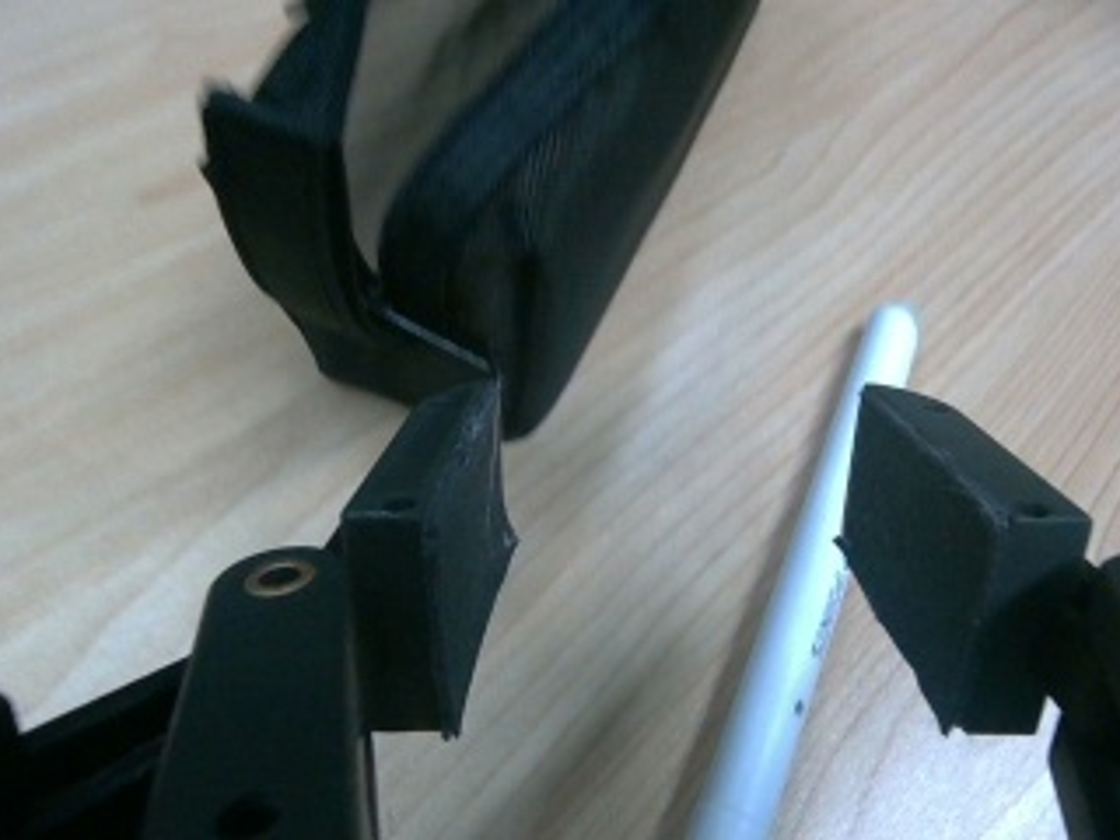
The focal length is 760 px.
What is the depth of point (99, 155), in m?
0.205
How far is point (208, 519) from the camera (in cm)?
15.2
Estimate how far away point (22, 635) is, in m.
0.139
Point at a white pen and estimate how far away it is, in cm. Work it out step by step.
Location: (764, 747)
Opposite edges: (784, 566), (843, 587)
Size in the image = sqrt((843 - 784)^2 + (587 - 566)^2) = 63 px
True size: about 1.1 cm
Distance = focal length * true size / size in the image = 760 * 1.1 / 63 = 13.3 cm
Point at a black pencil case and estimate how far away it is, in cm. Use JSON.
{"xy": [453, 148], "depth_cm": 11.6}
